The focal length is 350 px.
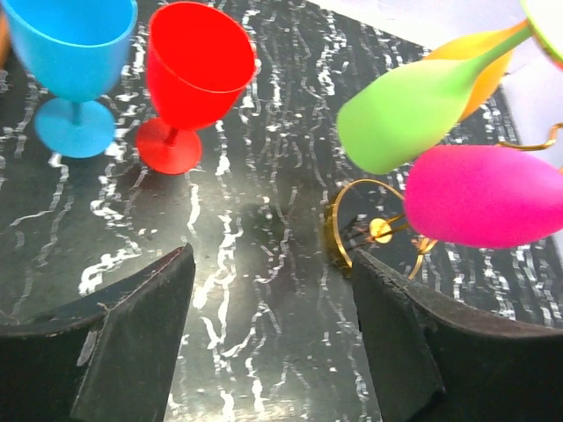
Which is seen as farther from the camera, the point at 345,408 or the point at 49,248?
the point at 345,408

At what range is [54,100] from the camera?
0.358 metres

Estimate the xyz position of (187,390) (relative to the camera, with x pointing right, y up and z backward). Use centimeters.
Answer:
(-8.4, -17.0, -32.8)

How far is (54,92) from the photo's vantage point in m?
0.268

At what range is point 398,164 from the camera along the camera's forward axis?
308 mm

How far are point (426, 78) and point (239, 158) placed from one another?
24.4 cm

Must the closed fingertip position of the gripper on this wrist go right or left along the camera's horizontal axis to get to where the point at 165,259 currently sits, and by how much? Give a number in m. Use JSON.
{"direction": "left", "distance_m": 0.039}

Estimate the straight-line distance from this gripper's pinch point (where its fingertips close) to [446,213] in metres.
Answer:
0.166

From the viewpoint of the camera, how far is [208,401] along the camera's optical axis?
0.333 metres

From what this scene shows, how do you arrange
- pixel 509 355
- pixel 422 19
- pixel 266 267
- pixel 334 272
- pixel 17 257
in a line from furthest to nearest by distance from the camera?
pixel 422 19, pixel 334 272, pixel 266 267, pixel 17 257, pixel 509 355

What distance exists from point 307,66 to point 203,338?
43.6cm

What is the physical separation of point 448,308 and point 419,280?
460 millimetres

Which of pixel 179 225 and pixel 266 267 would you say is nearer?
pixel 179 225

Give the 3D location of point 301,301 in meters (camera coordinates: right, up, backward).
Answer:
(0.031, -0.106, -0.411)

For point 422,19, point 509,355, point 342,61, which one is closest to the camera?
point 509,355

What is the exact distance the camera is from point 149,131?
1.294 ft

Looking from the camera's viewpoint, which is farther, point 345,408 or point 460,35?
point 460,35

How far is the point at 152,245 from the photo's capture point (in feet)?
1.173

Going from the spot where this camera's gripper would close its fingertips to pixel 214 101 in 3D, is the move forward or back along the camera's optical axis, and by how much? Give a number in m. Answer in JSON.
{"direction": "forward", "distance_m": 0.120}

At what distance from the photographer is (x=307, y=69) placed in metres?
0.551

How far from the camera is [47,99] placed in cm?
35.8

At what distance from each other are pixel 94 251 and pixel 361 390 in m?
0.338

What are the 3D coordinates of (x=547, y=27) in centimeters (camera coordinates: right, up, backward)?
(14.5, 9.9, -18.2)

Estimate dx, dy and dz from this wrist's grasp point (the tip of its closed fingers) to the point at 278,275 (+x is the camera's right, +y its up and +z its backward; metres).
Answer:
(0.006, -0.055, -0.261)

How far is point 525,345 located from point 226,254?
1.173ft

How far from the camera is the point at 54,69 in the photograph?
23.6 cm

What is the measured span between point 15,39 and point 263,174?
11.00 inches
